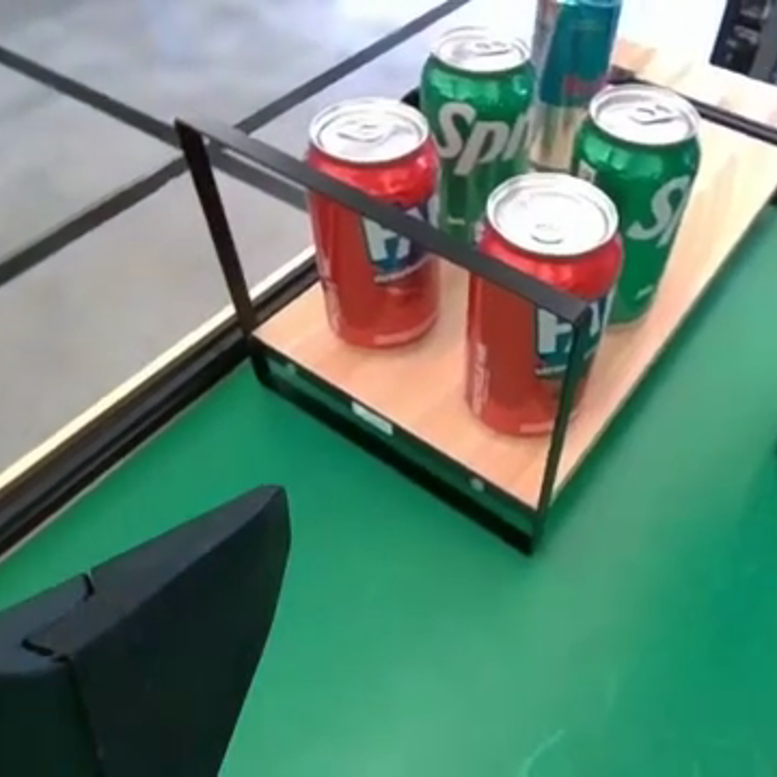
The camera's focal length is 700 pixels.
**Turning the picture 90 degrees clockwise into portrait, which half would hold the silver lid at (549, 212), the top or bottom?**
bottom

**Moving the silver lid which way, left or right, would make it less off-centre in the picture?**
left

